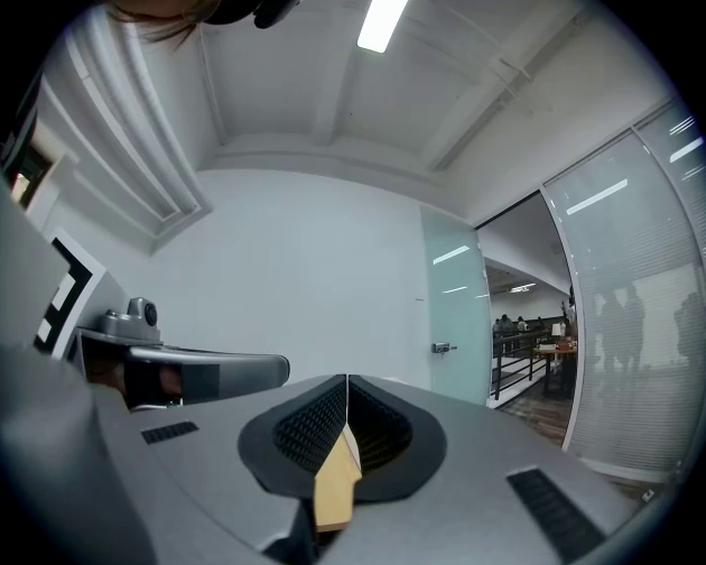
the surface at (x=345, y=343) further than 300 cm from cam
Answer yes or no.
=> no
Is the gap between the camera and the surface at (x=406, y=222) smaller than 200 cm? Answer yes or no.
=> yes
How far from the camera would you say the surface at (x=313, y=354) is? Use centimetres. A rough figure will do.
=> roughly 108 cm
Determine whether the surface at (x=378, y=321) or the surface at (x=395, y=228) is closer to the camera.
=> the surface at (x=378, y=321)
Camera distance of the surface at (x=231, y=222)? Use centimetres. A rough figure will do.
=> roughly 111 cm
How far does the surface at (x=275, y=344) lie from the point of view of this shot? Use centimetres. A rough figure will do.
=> roughly 102 cm
